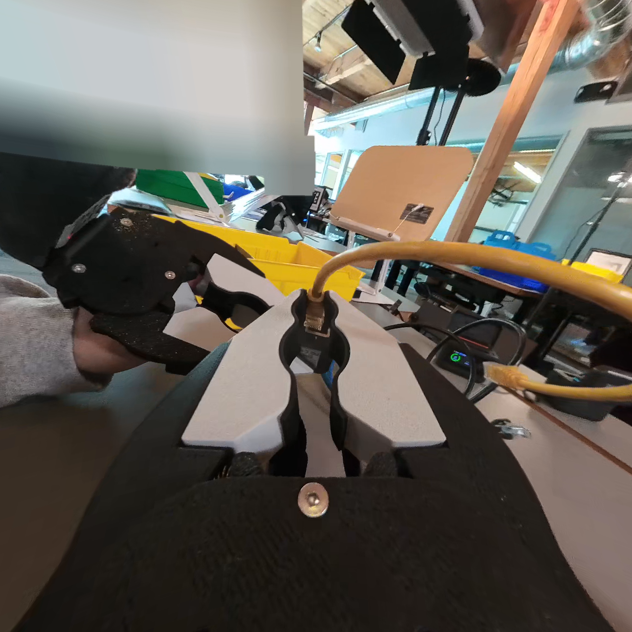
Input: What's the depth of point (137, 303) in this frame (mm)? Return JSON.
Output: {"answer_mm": 147}
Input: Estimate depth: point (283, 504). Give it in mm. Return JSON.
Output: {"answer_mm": 49}
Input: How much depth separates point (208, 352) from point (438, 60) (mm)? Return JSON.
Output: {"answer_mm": 558}
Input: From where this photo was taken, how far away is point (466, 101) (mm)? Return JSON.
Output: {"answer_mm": 3969}
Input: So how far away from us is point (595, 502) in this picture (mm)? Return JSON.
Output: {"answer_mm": 249}
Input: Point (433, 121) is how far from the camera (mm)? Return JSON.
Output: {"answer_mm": 4355}
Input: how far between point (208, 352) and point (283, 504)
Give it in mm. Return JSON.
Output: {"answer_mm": 125}
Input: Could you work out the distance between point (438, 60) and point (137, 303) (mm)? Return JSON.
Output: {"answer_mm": 988}
